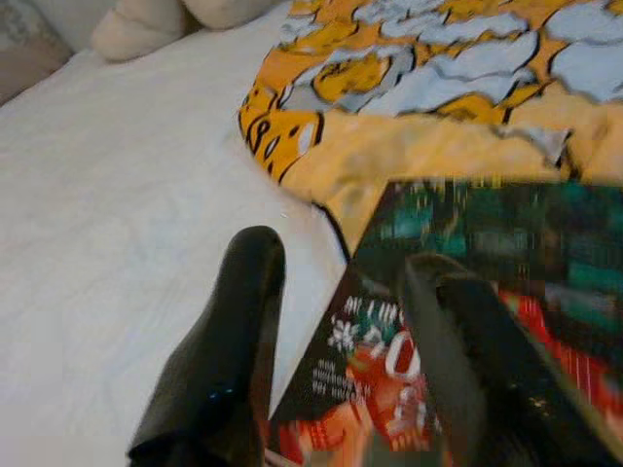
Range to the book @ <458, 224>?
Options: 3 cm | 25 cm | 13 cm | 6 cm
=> 25 cm
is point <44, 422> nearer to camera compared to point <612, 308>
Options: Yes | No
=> No
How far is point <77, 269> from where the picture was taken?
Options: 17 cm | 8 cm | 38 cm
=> 38 cm
